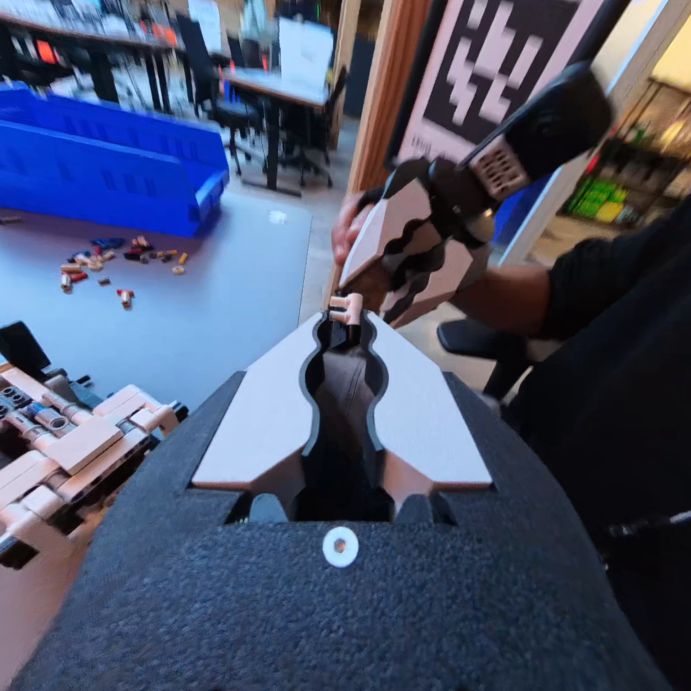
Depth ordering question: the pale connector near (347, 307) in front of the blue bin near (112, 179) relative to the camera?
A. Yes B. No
A
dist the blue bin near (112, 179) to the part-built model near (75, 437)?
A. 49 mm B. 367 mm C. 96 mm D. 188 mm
B
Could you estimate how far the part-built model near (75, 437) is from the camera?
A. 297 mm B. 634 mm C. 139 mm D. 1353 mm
C
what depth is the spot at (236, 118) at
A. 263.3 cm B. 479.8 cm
A
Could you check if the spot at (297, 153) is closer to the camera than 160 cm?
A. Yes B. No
B
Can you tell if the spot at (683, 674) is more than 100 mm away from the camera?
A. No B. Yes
B
